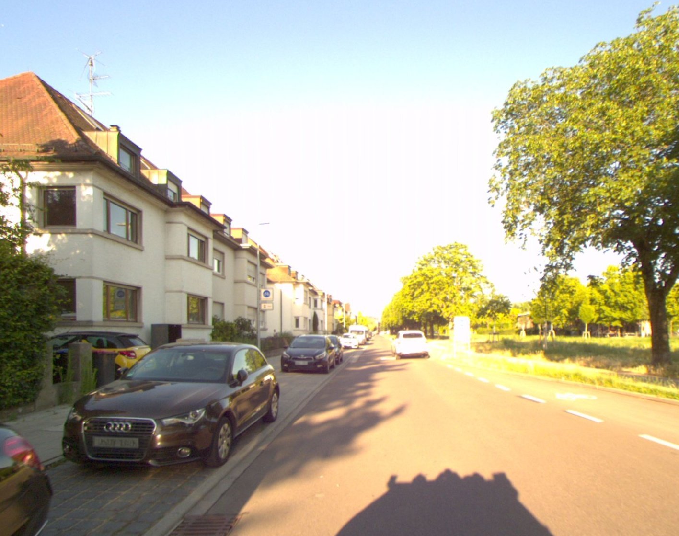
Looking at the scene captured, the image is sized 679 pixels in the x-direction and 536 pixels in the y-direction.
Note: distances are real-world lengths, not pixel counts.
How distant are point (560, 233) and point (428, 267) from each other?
38412 mm

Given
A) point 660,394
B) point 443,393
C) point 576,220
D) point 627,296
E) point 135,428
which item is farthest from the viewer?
point 627,296

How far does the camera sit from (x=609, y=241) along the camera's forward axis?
45.0 feet

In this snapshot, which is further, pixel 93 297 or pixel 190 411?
pixel 93 297

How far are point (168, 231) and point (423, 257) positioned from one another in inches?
1452

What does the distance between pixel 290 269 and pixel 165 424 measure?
47990mm

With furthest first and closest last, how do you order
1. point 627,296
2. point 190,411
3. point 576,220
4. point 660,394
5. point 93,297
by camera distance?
point 627,296 > point 93,297 > point 576,220 > point 660,394 > point 190,411

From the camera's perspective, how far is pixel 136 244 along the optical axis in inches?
710

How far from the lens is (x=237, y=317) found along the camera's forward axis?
28.6m

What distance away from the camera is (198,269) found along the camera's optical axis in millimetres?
21520

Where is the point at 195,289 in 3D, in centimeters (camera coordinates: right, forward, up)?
(-653, 2103, -112)

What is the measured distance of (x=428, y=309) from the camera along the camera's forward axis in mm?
54787

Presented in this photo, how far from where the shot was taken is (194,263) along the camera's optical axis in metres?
21.0

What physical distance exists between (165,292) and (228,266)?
8368 millimetres

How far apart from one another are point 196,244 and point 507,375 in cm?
1659

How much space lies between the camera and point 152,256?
18809mm

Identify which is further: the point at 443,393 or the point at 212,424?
the point at 443,393

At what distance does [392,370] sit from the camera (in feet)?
61.4

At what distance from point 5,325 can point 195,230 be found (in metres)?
14.3

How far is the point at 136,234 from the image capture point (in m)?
18.1

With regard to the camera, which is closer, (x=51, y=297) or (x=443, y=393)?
(x=51, y=297)

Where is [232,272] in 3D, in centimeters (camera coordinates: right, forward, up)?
(-654, 2856, -43)

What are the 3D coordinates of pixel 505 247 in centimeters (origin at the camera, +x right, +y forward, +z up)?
(528, 1353, 63)
